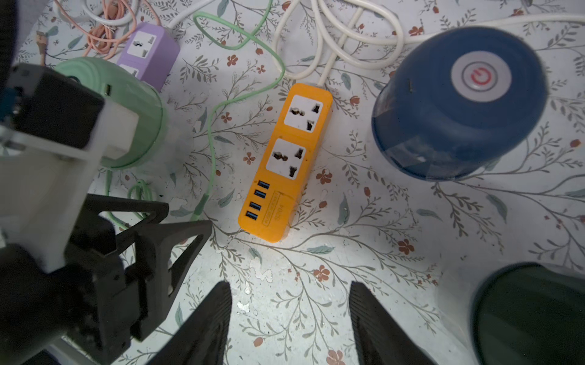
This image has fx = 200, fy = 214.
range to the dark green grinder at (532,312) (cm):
11.3
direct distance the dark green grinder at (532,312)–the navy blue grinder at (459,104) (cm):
11.6
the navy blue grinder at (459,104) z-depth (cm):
11.4
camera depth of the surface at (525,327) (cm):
11.6
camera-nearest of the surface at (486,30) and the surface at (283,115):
surface at (486,30)
